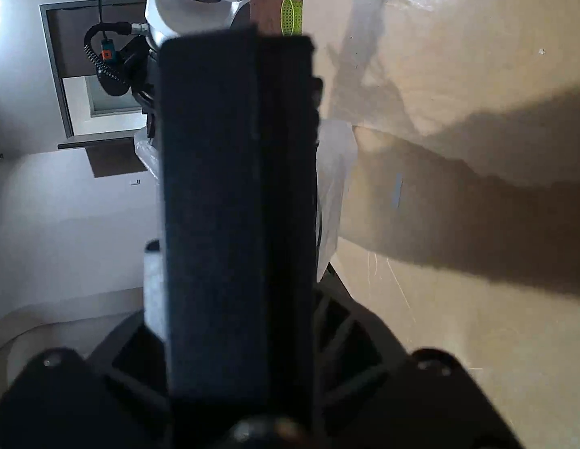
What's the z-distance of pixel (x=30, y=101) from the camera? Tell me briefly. I'd estimate 142.1 in.
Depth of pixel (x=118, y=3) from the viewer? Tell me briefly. Maybe 132.8 in.
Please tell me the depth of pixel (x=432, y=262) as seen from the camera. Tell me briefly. It's 17.3 in away.
